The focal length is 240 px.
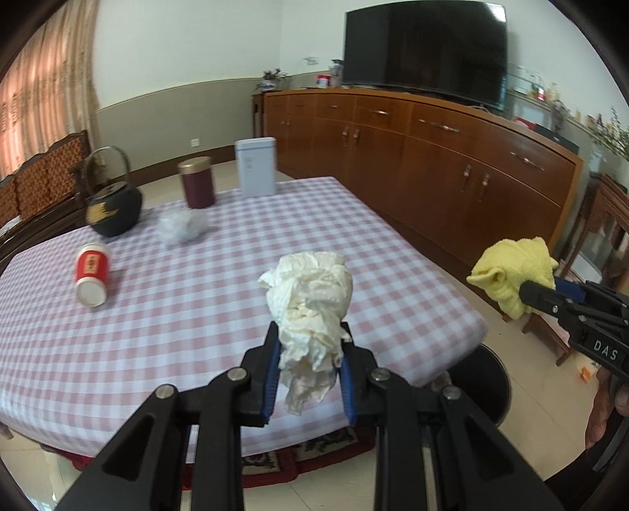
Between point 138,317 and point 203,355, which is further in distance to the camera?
point 138,317

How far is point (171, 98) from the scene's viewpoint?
1.67m

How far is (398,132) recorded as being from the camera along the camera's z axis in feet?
3.15

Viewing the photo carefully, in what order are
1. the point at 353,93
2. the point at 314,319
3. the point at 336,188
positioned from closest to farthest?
the point at 314,319, the point at 336,188, the point at 353,93

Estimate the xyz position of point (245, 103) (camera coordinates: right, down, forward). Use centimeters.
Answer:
(-68.5, -179.6, 212.6)

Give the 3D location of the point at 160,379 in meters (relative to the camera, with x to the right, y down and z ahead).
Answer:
(-0.144, 0.109, 0.184)

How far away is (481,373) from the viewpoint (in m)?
0.45

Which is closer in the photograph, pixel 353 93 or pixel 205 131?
pixel 353 93

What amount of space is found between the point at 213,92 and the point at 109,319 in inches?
102.53

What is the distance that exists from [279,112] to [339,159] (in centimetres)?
84.3

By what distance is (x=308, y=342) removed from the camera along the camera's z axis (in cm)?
8.9

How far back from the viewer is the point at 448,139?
2.522ft

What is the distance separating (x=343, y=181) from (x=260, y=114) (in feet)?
4.52

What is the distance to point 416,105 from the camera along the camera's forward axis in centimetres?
81.2

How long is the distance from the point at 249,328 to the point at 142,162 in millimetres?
2628

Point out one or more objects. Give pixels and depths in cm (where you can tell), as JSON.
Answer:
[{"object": "black iron kettle", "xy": [114, 206], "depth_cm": 34.9}, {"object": "checkered table", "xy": [220, 275], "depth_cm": 30.4}, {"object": "red paper cup", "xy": [91, 273]}, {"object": "maroon canister", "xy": [197, 188], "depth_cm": 43.6}, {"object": "white tin", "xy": [256, 167], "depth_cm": 46.4}, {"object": "dark round bin", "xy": [480, 389], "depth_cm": 44.3}]

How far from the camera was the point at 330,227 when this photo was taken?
40.1cm

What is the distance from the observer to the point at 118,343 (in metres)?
0.21
